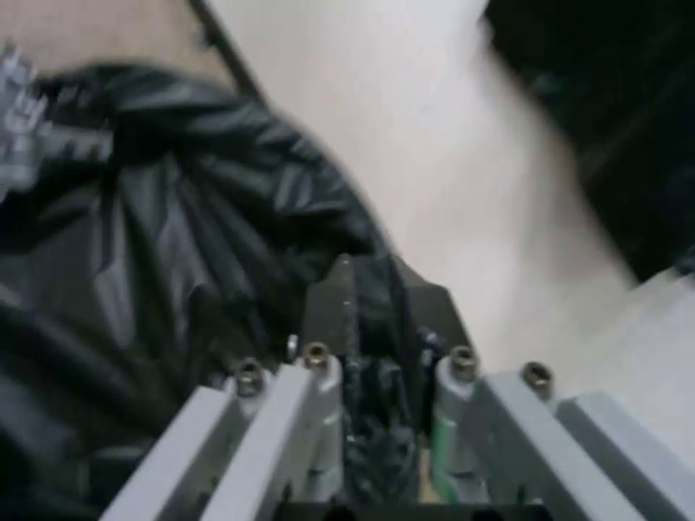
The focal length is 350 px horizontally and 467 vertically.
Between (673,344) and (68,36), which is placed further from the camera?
(68,36)

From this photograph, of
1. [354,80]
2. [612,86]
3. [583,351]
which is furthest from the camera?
[354,80]

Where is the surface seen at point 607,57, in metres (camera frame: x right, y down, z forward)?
(0.219, -0.128, 0.292)

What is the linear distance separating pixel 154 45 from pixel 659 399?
3.444 feet

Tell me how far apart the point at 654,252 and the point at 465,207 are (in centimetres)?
21.8

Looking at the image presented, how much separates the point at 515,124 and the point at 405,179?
0.565 feet

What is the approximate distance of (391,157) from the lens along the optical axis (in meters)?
0.547

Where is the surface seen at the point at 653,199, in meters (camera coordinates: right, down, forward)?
(0.243, -0.036, 0.274)

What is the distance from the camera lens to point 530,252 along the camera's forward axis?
1.384ft

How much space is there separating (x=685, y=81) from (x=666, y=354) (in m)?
0.204

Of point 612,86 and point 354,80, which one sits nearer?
point 612,86

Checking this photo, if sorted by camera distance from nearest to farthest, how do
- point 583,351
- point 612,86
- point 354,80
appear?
point 612,86 < point 583,351 < point 354,80

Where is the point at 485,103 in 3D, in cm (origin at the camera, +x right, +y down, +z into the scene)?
(16.6, -14.2, 41.9)

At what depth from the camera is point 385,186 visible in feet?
1.867

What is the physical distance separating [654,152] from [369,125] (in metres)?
0.370

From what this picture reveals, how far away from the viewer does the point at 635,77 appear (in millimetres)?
277

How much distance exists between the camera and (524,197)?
0.412m

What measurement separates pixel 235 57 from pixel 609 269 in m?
0.779

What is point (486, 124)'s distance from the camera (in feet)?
1.395

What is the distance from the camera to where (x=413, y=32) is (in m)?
0.464

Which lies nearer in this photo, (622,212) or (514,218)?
(622,212)

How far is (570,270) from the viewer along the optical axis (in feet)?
1.295

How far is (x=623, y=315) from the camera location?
0.365 metres
